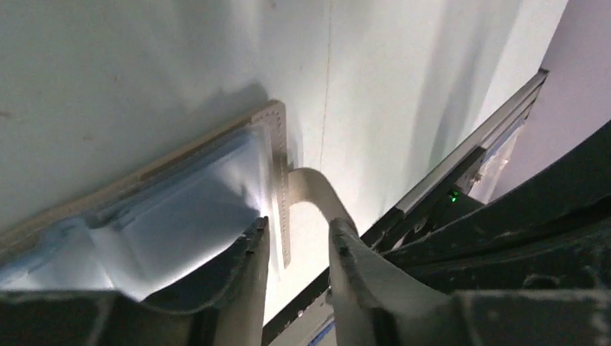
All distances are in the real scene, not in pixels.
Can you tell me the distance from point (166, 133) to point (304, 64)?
60mm

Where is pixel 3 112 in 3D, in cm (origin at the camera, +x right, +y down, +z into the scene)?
(-6.4, -1.3, 7.8)

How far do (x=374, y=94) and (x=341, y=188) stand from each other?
56 millimetres

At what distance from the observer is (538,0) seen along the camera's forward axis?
34.6cm

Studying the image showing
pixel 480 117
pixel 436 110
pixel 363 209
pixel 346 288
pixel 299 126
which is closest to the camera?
pixel 346 288

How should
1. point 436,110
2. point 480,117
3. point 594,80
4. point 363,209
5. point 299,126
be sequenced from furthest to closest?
point 594,80
point 480,117
point 436,110
point 363,209
point 299,126

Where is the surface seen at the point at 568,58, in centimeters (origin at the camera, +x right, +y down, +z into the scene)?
(35.8, -15.6, 50.8)

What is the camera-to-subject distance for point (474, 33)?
0.860 ft

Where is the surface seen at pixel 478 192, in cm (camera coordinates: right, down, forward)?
(25.1, 2.9, 54.1)

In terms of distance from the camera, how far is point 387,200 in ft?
0.932

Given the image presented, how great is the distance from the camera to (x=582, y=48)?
0.492 meters

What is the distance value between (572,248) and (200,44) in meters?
0.113

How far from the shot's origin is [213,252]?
5.16 inches

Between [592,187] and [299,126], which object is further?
[299,126]

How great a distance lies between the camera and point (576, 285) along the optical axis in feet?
0.291

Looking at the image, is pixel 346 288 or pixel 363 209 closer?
pixel 346 288

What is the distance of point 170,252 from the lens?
0.115 m

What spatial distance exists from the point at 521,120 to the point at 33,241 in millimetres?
604

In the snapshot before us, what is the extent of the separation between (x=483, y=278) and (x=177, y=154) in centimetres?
9.9

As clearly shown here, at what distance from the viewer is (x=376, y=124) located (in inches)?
8.41

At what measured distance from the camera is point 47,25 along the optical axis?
0.077 meters

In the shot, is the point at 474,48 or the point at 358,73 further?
the point at 474,48

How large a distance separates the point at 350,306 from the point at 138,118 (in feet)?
0.244
